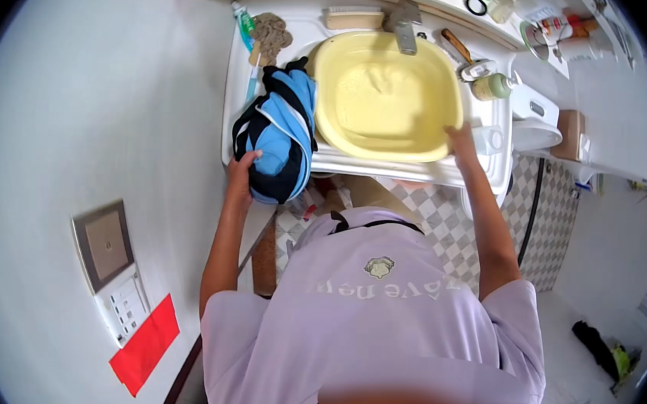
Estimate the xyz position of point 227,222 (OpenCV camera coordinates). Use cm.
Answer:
(-18.0, 3.6, 41.8)

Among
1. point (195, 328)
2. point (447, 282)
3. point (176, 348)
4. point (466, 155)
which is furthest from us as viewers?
point (466, 155)

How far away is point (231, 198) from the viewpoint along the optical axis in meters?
0.42

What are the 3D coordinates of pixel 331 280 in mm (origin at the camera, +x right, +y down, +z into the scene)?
(9, 93, 269)

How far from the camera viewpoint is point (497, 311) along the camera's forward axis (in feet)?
0.72

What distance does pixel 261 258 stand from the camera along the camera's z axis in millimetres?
1501

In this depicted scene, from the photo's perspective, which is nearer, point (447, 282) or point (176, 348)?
point (447, 282)

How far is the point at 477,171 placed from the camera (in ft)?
1.32

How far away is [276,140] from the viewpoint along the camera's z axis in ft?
1.46

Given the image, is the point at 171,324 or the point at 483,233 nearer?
the point at 171,324

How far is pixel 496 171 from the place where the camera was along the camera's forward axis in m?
0.57

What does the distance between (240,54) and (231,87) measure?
0.10 metres

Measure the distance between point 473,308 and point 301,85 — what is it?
48.2cm

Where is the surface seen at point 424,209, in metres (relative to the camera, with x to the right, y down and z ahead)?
(0.662, 0.040, 1.461)

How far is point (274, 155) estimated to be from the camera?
0.44 meters

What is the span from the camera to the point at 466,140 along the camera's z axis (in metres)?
0.44

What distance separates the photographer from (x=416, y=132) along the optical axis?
1.952ft

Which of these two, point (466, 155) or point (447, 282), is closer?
point (447, 282)

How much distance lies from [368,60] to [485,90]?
0.33 m

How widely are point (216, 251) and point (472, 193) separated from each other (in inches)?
19.91

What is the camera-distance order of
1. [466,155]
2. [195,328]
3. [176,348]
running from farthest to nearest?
[466,155] → [195,328] → [176,348]

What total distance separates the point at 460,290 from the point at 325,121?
0.42 metres

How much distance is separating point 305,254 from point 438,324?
215mm
